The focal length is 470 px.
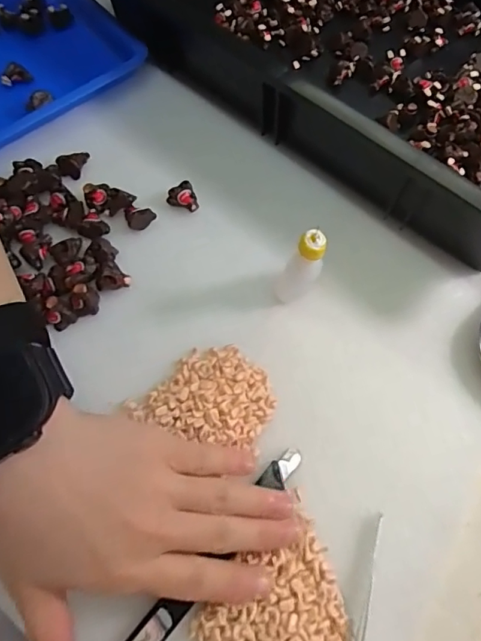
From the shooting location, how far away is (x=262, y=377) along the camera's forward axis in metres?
0.33

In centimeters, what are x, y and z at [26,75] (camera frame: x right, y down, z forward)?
(-18.4, -21.1, 38.8)

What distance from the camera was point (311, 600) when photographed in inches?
11.67

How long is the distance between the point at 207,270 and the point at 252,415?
108mm

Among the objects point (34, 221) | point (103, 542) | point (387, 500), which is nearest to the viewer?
point (103, 542)

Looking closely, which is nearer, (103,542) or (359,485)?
(103,542)

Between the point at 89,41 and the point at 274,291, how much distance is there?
0.955 ft

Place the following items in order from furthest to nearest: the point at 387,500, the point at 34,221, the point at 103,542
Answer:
the point at 34,221
the point at 387,500
the point at 103,542

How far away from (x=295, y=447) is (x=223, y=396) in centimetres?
5.6

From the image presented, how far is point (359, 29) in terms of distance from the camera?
0.41m

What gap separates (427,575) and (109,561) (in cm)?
18.0

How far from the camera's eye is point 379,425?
1.084 ft

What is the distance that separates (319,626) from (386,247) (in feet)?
0.74

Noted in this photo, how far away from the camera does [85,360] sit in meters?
0.34

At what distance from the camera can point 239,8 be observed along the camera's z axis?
410 millimetres

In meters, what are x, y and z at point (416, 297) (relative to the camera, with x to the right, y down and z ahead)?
(0.132, -0.019, 0.346)

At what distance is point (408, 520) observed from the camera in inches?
12.53

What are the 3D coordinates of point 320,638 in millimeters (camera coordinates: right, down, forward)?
(45, 155, 296)

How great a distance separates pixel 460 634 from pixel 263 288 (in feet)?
0.74

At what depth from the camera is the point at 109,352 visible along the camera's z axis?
34.1 cm

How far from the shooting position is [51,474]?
0.798 ft

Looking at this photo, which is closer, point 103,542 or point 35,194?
point 103,542

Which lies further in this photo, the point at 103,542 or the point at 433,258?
the point at 433,258
